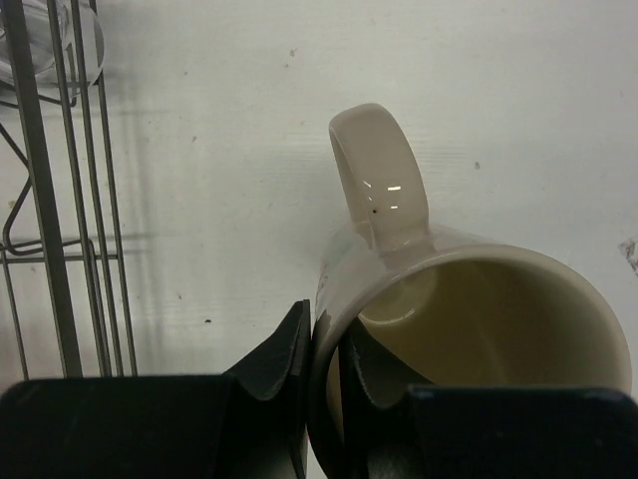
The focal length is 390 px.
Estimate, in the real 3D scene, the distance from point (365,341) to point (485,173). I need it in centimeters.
~21.0cm
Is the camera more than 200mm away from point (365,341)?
no
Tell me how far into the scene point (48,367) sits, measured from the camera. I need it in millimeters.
~34mm
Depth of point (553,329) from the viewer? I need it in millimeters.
~143mm
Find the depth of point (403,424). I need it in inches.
~1.7in
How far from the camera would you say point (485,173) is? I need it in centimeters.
~26.5cm
